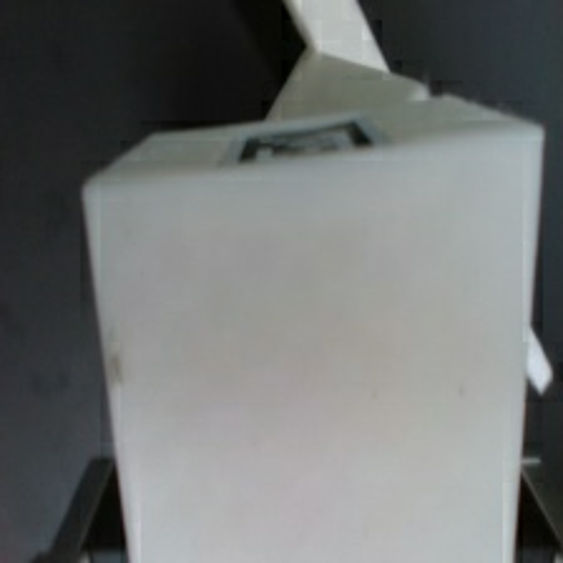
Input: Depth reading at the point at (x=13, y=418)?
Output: approx. 8.9 inches
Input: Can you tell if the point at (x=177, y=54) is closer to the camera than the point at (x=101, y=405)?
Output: yes
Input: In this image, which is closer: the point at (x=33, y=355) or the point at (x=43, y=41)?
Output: the point at (x=43, y=41)
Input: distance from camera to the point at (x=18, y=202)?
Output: approx. 8.0 inches
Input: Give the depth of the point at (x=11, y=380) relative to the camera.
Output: approx. 8.7 inches
